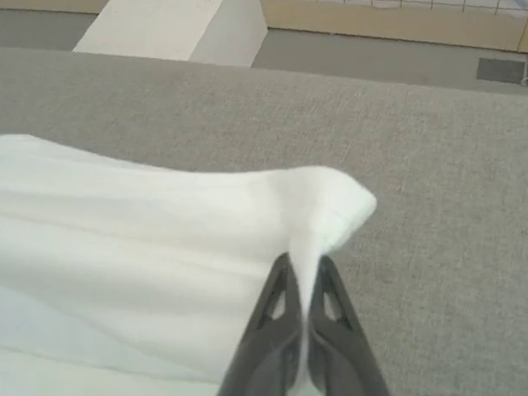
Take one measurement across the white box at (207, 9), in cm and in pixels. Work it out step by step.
Physical size ≈ 27.0 cm
Edge pixels: (109, 0), (262, 14)
Size in pixels = √((262 - 109)² + (14 - 0)²) = 154 px
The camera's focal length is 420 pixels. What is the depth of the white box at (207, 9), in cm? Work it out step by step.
Distance from the camera = focal length · physical size / size in pixels = 420 · 27.0 / 154 = 73.6 cm
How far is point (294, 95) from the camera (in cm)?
25.0
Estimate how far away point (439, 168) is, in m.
0.20
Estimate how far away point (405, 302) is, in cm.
17.1
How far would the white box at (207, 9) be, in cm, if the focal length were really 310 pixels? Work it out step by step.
Distance from the camera = focal length · physical size / size in pixels = 310 · 27.0 / 154 = 54.4 cm
